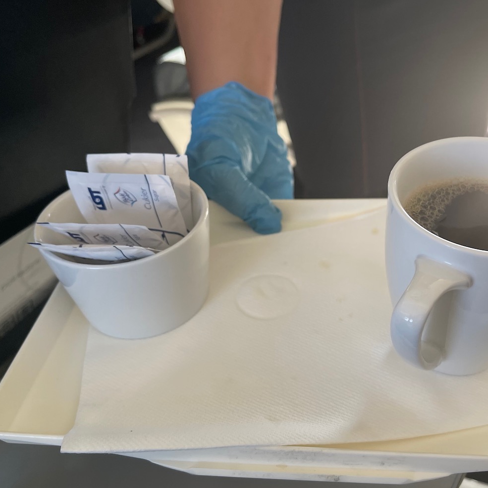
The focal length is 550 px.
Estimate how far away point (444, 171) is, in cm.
25.8
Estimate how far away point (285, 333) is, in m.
0.26
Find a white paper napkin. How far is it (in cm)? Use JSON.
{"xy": [285, 359], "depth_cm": 25.3}
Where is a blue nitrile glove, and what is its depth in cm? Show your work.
Location: (240, 154)
Edge pixels: (216, 89), (268, 233)
Apparent span = sqrt((268 - 216)^2 + (233 - 89)^2) = 153 px
Real span: about 10.3 cm
Distance = focal length * real span / apparent span = 550 * 10.3 / 153 = 37.0 cm
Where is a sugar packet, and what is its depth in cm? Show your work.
Location: (108, 234)
Edge pixels: (37, 224), (175, 237)
Apparent span = sqrt((175 - 37)^2 + (237 - 224)^2) = 139 px
Real span: about 6.2 cm
Distance = focal length * real span / apparent span = 550 * 6.2 / 139 = 24.5 cm
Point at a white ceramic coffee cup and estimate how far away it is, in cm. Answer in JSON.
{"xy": [472, 280], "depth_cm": 20.2}
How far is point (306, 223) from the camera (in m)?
0.33
